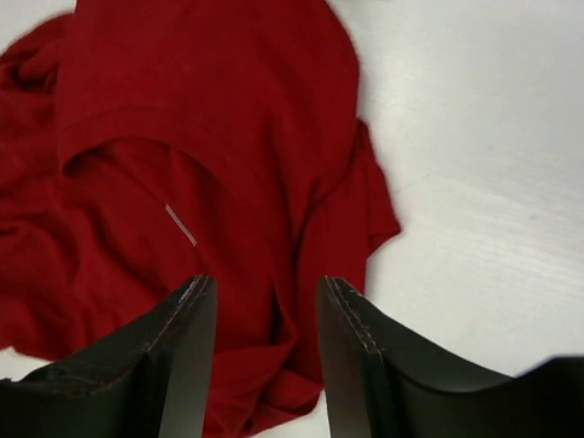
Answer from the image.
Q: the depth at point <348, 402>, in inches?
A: 3.6 inches
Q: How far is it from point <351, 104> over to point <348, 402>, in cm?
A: 21.2 centimetres
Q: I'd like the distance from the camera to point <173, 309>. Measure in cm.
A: 10.7 centimetres
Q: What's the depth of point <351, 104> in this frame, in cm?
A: 27.6 centimetres
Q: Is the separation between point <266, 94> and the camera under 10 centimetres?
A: no
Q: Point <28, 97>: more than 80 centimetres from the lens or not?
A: no
